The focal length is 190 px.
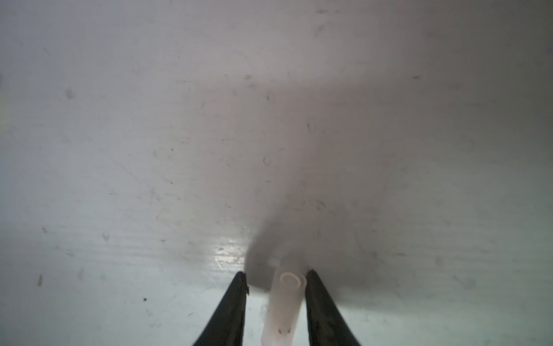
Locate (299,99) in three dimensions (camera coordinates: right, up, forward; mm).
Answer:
(10, 28, 82)

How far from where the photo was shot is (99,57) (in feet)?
0.287

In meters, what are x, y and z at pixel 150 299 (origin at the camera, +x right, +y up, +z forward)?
(-0.069, -0.066, 0.107)

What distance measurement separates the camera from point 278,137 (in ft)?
0.281

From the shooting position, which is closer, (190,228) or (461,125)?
(461,125)

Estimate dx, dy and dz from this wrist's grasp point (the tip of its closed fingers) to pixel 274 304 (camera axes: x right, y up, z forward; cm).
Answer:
(0.1, -1.2, 0.2)

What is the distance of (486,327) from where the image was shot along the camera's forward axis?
0.089 meters

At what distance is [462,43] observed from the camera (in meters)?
0.073

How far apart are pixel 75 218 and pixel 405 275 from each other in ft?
0.551

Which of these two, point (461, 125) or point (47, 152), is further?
point (47, 152)

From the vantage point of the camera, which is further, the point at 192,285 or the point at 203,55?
the point at 192,285

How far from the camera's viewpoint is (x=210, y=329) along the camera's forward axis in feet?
0.202

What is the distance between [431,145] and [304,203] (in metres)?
0.057

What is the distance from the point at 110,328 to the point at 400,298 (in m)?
0.159

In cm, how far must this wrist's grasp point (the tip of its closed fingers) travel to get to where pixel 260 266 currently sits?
0.9

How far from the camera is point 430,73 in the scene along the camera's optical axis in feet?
0.248

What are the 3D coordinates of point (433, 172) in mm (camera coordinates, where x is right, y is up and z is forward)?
(66, -1, 81)

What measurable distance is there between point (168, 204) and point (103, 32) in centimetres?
7.7

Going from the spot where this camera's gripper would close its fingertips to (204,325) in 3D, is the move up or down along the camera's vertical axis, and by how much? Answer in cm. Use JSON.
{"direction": "down", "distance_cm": 3.0}

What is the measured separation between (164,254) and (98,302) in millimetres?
53

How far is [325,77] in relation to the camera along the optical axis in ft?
0.262

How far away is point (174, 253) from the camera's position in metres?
0.101

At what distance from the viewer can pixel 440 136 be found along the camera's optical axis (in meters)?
0.079

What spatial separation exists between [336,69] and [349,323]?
0.113 metres

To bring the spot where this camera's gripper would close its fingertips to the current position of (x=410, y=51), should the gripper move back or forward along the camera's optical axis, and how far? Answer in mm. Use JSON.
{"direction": "back", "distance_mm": 19}
